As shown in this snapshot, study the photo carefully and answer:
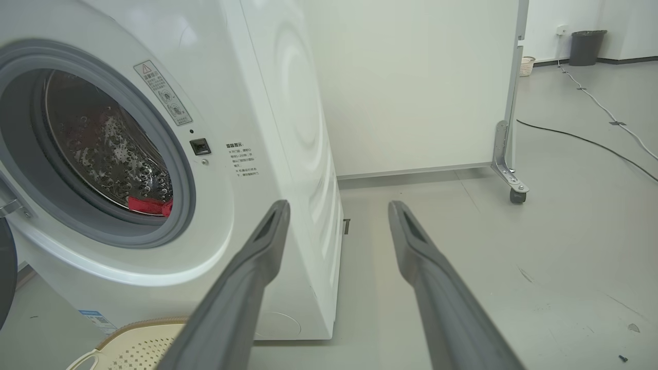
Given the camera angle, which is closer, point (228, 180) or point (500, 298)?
point (228, 180)

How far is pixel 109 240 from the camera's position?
410 millimetres

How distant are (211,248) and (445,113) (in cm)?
76.5

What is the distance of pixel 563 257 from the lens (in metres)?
0.589

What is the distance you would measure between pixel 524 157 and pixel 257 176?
1.146m

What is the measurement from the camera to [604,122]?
3.785 ft

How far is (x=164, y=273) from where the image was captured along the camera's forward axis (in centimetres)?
44.0

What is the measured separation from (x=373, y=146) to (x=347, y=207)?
0.779 feet

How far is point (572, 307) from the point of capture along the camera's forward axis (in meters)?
0.487

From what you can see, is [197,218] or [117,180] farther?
[117,180]

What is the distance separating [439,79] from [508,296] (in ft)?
1.972

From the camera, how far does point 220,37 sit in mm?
231

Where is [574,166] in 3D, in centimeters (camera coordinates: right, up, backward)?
(92.7, 7.0, -90.4)

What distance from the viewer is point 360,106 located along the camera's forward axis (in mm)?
813

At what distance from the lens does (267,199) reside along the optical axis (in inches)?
12.57

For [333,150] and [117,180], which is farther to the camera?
[333,150]

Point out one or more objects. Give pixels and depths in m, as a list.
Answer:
- clothes (149,205): 0.467 m

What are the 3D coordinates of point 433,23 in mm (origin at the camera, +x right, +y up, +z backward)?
(287, 440, -671)
